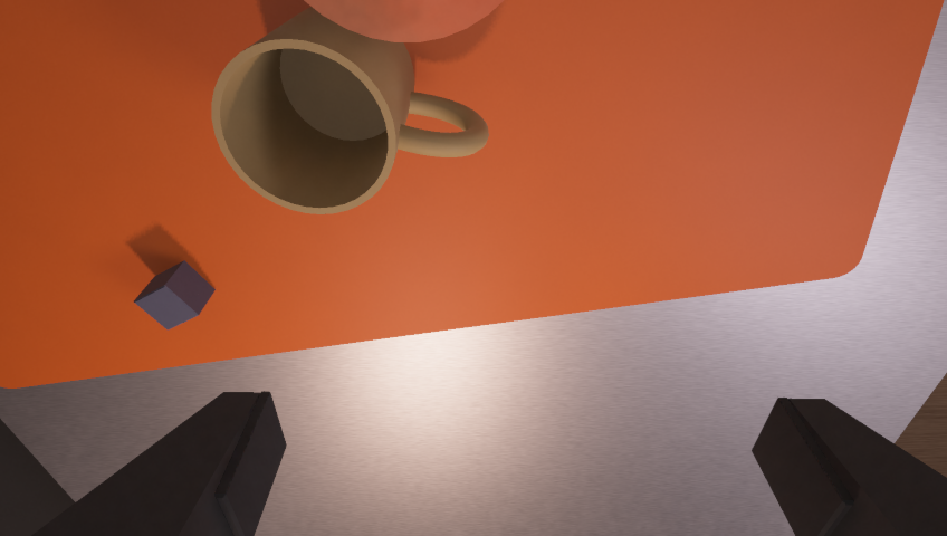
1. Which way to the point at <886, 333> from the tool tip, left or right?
right
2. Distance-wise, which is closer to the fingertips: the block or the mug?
mug
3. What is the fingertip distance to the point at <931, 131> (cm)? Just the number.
30.2
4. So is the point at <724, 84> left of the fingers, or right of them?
right
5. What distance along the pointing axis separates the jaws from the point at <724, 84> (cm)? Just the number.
19.5
